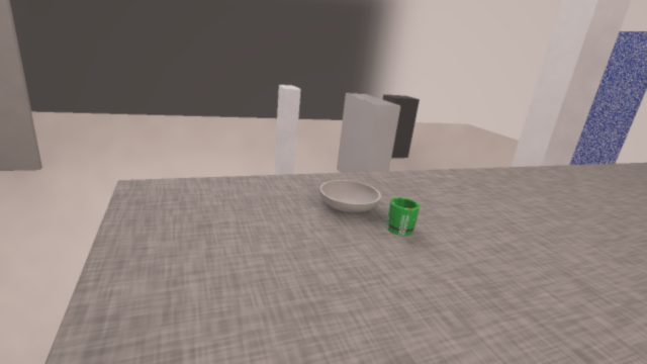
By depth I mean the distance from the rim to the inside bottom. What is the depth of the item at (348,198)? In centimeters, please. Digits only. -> 2.5
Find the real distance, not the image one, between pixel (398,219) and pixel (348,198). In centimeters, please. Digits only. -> 13.1
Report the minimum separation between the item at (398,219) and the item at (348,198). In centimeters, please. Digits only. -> 2.8
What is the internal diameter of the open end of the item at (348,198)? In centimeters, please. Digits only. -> 9.6
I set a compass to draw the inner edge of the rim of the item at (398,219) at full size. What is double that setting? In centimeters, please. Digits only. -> 3.6
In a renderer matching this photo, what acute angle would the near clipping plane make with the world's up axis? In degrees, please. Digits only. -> 21
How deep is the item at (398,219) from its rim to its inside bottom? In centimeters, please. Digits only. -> 3.9
